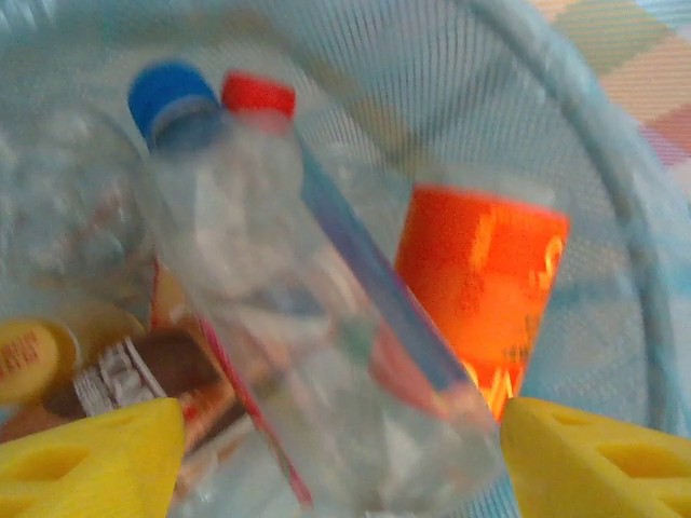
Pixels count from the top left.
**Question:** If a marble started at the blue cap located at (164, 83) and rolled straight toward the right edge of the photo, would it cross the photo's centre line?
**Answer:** Yes

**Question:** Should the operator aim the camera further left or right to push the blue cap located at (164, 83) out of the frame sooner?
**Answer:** Right

